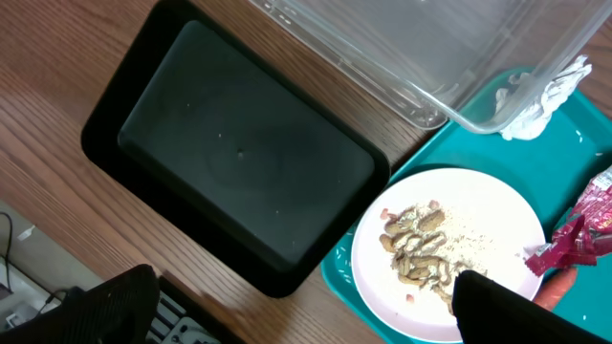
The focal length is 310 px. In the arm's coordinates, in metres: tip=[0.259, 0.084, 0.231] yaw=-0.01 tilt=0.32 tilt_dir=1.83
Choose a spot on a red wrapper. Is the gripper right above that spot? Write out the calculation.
Red wrapper: pixel (583, 229)
Going straight down, the gripper lands at: (325, 172)
Error right in the picture ≈ 0.247 m
Error up in the picture ≈ -0.048 m
Picture right, in the arm's axes = (cos(yaw), sin(yaw)) = (cos(-0.01), sin(-0.01)) = (1.000, -0.010)
Picture up, in the arm's axes = (-sin(yaw), cos(yaw)) = (0.010, 1.000)
Move = error right × picture right + error up × picture up = 0.247 × (1.000, -0.010) + (-0.048) × (0.010, 1.000) = (0.247, -0.050) m
Goal = tip + move = (0.259, 0.084) + (0.247, -0.050) = (0.506, 0.034) m
Distance to move = √(0.247² + (-0.050)²) = 0.252 m
Lined up (within 0.02 m)? 0.252 ≥ 0.02, so no
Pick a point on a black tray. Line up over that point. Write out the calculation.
Black tray: pixel (229, 163)
Going straight down, the gripper lands at: (325, 172)
Error right in the picture ≈ -0.104 m
Error up in the picture ≈ 0.006 m
Picture right, in the arm's axes = (cos(yaw), sin(yaw)) = (cos(-0.01), sin(-0.01)) = (1.000, -0.010)
Picture up, in the arm's axes = (-sin(yaw), cos(yaw)) = (0.010, 1.000)
Move = error right × picture right + error up × picture up = -0.104 × (1.000, -0.010) + 0.006 × (0.010, 1.000) = (-0.104, 0.007) m
Goal = tip + move = (0.259, 0.084) + (-0.104, 0.007) = (0.155, 0.091) m
Distance to move = √((-0.104)² + 0.007²) = 0.104 m
Lined up before moving (within 0.02 m)? 0.104 ≥ 0.02, so no
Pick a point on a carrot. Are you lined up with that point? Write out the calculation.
Carrot: pixel (554, 286)
Going straight down, the gripper lands at: (325, 172)
Error right in the picture ≈ 0.230 m
Error up in the picture ≈ -0.108 m
Picture right, in the arm's axes = (cos(yaw), sin(yaw)) = (cos(-0.01), sin(-0.01)) = (1.000, -0.010)
Picture up, in the arm's axes = (-sin(yaw), cos(yaw)) = (0.010, 1.000)
Move = error right × picture right + error up × picture up = 0.230 × (1.000, -0.010) + (-0.108) × (0.010, 1.000) = (0.229, -0.110) m
Goal = tip + move = (0.259, 0.084) + (0.229, -0.110) = (0.488, -0.026) m
Distance to move = √(0.229² + (-0.110)²) = 0.254 m
Lined up (within 0.02 m)? 0.254 ≥ 0.02, so no
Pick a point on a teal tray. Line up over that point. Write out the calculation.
Teal tray: pixel (597, 143)
Going straight down, the gripper lands at: (325, 172)
Error right in the picture ≈ 0.258 m
Error up in the picture ≈ 0.034 m
Picture right, in the arm's axes = (cos(yaw), sin(yaw)) = (cos(-0.01), sin(-0.01)) = (1.000, -0.010)
Picture up, in the arm's axes = (-sin(yaw), cos(yaw)) = (0.010, 1.000)
Move = error right × picture right + error up × picture up = 0.258 × (1.000, -0.010) + 0.034 × (0.010, 1.000) = (0.258, 0.031) m
Goal = tip + move = (0.259, 0.084) + (0.258, 0.031) = (0.517, 0.115) m
Distance to move = √(0.258² + 0.031²) = 0.260 m
Lined up before moving (within 0.02 m)? 0.260 ≥ 0.02, so no
